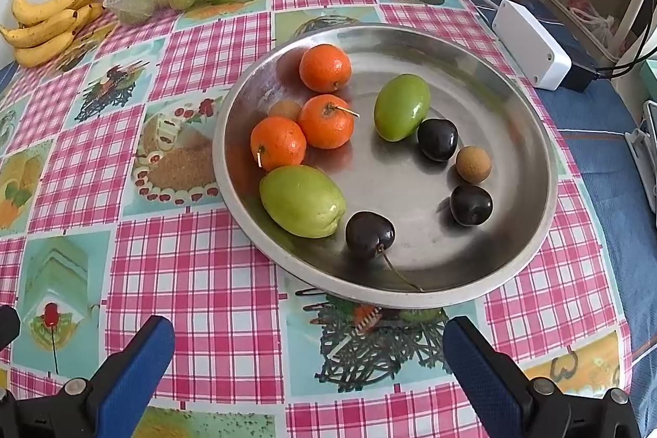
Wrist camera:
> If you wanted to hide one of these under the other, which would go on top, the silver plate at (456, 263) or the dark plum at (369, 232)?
the silver plate
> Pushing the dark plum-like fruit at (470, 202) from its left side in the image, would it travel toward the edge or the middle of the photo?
the edge
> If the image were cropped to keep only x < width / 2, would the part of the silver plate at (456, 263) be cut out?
yes
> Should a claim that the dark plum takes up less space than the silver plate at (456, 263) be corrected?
no
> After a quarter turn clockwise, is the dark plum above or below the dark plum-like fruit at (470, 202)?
above
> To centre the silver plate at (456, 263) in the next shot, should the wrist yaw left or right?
right
